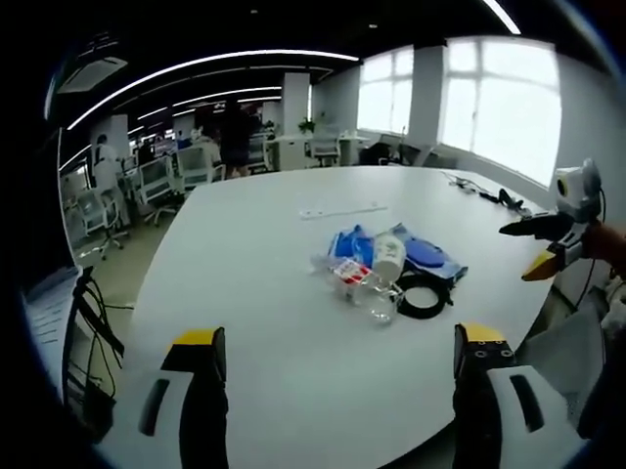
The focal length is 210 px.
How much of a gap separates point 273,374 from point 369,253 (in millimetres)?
319

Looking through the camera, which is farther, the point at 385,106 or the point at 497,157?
the point at 385,106

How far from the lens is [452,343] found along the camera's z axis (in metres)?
0.262

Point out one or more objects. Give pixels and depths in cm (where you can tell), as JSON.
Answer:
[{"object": "clear plastic bottle", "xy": [377, 283]}, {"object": "thin white strip", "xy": [342, 209], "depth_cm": 65.9}]

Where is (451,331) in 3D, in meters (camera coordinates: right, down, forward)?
(0.196, 0.150, 0.282)

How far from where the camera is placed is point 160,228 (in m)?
2.063

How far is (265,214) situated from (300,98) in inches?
222.28

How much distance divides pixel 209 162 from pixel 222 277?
2.378m

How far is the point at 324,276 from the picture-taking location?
396 millimetres

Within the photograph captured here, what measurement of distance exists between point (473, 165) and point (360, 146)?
6.171ft

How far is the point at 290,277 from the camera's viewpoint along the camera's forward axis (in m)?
0.389

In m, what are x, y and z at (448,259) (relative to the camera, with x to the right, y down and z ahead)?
(0.274, 0.043, 0.441)

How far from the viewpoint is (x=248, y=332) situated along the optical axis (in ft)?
0.908

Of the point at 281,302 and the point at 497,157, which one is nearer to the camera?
the point at 281,302

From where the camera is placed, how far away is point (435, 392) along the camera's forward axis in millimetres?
198

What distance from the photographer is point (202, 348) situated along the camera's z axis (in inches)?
2.82

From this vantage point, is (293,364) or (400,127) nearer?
(293,364)

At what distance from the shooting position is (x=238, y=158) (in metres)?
2.288
